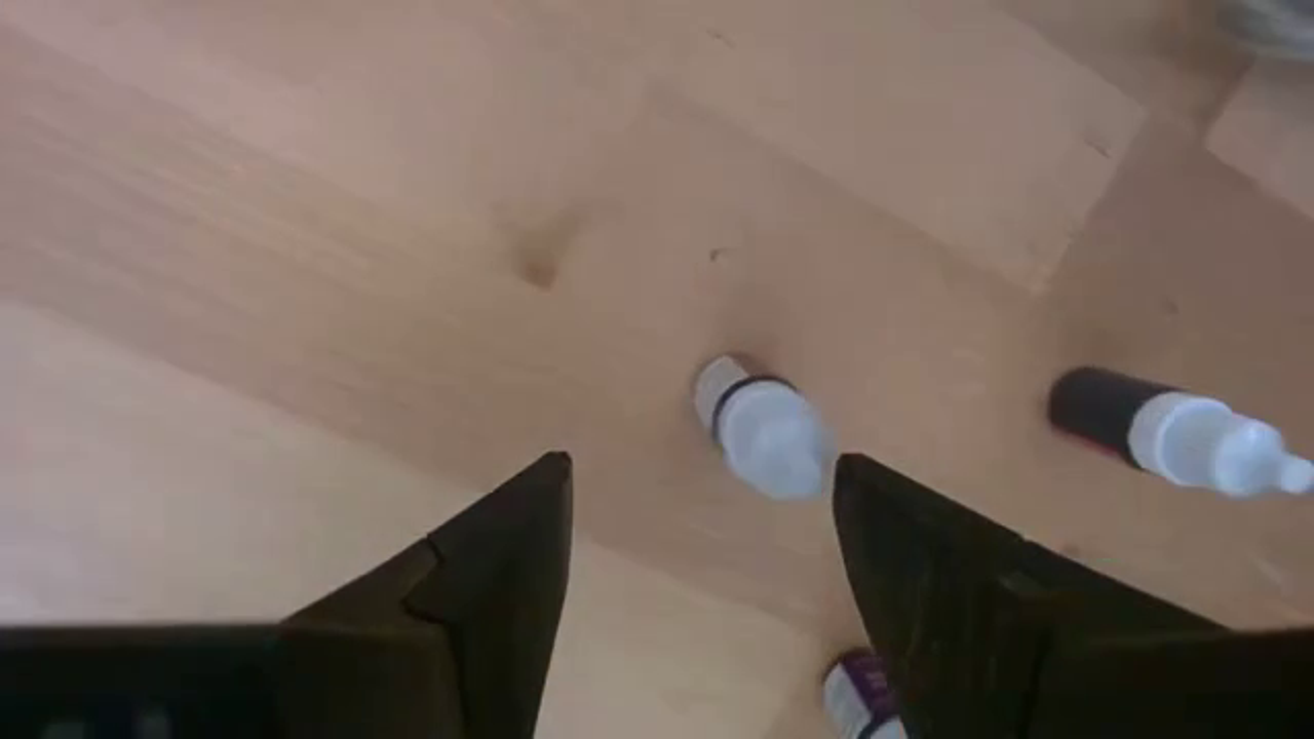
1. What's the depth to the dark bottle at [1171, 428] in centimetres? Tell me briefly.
Approximately 12.9 cm.
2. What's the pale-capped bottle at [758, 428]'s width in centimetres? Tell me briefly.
About 1.8 cm, judging by the image.
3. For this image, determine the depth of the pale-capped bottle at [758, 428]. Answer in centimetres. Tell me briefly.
About 11.4 cm.
